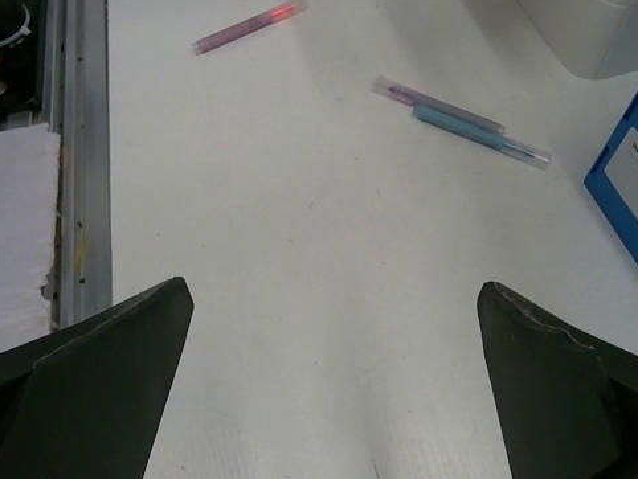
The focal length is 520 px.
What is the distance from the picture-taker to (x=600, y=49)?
1.358 feet

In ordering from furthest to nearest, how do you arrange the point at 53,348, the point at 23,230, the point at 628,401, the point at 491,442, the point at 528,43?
the point at 528,43
the point at 23,230
the point at 491,442
the point at 53,348
the point at 628,401

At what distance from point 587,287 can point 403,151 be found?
17.5cm

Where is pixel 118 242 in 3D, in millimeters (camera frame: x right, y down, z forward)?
(-152, 3, 405)

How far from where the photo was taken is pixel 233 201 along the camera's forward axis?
0.414 metres

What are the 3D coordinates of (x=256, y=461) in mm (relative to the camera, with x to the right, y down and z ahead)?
(-38, 136, 322)

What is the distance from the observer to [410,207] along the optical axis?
0.398m

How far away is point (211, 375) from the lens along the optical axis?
0.350m

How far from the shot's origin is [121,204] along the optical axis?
423mm

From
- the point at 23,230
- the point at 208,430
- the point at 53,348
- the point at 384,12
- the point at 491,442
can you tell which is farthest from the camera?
the point at 384,12

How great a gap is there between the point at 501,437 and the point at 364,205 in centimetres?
19.0

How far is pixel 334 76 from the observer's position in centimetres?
46.9

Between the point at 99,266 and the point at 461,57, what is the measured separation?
358 millimetres

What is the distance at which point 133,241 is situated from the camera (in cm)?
40.5

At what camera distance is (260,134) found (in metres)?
0.444

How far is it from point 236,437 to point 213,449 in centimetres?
1.5

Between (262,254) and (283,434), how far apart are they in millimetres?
129

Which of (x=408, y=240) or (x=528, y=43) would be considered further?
(x=528, y=43)

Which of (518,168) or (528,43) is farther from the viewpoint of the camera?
(528,43)

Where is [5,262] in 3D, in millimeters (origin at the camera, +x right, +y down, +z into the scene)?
(-235, 17, 404)

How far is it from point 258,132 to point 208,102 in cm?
6.0

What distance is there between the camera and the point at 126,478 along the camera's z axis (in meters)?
0.114

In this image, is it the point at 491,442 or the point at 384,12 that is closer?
the point at 491,442
